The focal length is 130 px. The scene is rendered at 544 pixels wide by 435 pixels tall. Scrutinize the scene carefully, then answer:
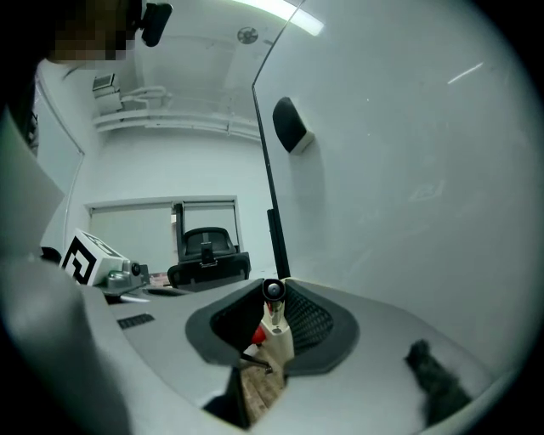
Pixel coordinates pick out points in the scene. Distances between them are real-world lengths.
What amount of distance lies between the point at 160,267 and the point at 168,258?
16.3 centimetres

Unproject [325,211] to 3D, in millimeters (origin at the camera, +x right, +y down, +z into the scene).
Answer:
(75, -9, 180)

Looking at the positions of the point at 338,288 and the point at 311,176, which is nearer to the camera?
the point at 338,288

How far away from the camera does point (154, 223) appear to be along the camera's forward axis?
4.328 feet

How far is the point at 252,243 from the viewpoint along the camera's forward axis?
5.912 ft

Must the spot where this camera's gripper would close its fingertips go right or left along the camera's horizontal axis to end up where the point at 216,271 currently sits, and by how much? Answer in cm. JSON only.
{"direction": "left", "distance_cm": 35.2}

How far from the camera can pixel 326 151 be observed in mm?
165

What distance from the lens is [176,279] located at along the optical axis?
60.9 centimetres

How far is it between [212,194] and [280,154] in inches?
65.03

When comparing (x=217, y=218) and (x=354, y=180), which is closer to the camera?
(x=354, y=180)

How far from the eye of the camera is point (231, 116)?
155.9cm

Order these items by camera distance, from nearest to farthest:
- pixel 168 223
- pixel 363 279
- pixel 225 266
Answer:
pixel 363 279 → pixel 225 266 → pixel 168 223

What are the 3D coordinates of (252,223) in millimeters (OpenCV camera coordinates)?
(-326, 97, 1859)

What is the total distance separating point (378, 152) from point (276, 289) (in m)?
0.169

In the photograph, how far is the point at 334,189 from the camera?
0.163 metres

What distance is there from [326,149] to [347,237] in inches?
4.93

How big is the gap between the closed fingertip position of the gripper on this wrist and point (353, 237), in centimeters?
11.5

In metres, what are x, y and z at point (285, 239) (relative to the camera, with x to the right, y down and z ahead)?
(0.024, 0.049, 0.283)

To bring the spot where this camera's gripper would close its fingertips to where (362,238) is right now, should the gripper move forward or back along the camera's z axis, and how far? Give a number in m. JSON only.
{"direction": "forward", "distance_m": 0.026}

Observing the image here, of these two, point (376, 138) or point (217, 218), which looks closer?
point (376, 138)

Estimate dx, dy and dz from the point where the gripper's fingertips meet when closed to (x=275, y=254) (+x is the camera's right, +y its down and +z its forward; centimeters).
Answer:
(1.1, 3.8, 19.9)

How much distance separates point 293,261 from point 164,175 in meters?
2.010

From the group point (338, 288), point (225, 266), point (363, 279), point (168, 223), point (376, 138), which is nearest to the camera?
point (376, 138)

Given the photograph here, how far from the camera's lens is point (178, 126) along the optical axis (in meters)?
1.341

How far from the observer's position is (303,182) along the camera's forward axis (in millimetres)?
216

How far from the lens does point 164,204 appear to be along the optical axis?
55.92 inches

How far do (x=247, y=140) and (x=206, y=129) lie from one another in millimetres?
750
